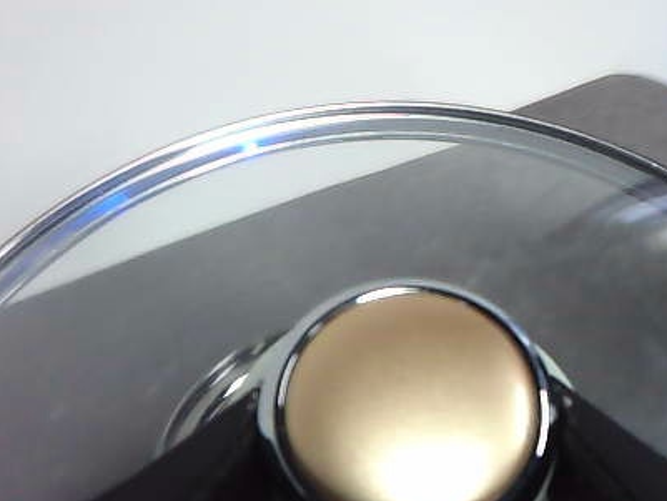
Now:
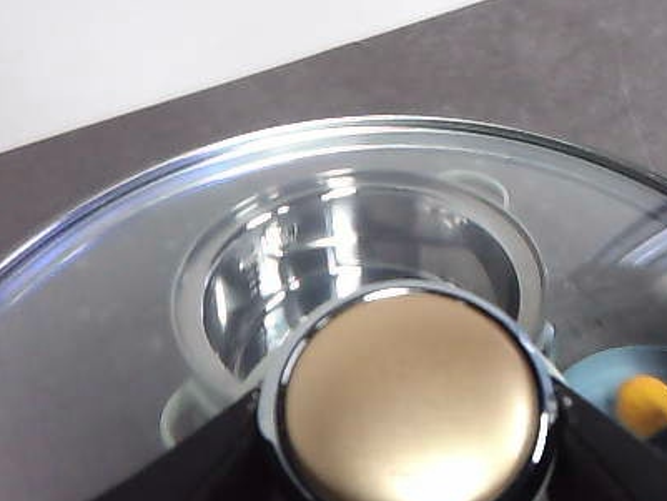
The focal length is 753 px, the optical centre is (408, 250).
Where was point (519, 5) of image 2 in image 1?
hidden
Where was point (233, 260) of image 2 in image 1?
out of view
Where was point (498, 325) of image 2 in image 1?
moved
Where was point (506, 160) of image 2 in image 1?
hidden
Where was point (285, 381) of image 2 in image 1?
moved
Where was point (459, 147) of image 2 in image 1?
hidden
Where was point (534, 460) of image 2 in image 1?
moved
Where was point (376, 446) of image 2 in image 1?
moved
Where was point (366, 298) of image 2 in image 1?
moved
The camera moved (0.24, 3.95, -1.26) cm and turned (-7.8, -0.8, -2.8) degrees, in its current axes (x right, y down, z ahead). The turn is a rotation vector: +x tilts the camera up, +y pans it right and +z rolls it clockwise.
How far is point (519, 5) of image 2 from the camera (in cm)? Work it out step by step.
Match in image 1: hidden, so can't triangulate
Estimated depth ≈ 104.4 cm
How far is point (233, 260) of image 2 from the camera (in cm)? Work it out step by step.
Match in image 1: out of view, so can't triangulate
Estimated depth ≈ 19.1 cm
